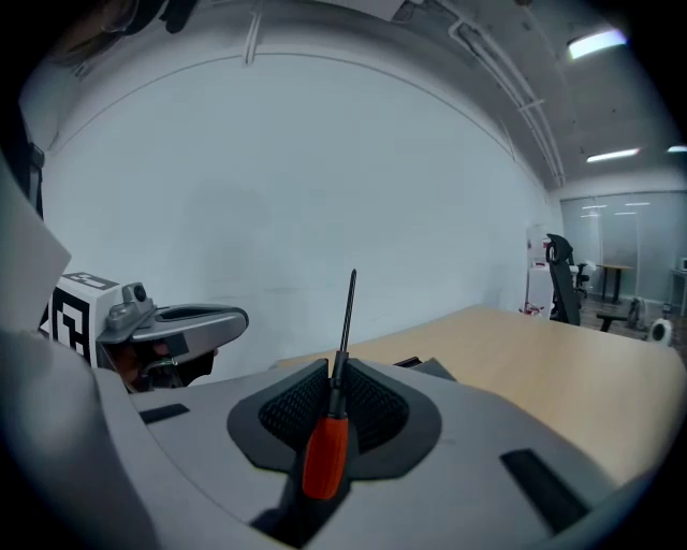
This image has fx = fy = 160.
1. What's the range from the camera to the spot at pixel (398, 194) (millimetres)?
567mm
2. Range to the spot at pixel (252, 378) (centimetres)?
7.0cm
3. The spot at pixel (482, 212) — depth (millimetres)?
751mm
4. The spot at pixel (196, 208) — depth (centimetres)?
37.2cm
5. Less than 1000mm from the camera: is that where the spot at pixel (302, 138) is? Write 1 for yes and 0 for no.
1
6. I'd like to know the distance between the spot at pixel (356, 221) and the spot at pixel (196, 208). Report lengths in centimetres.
51.2cm
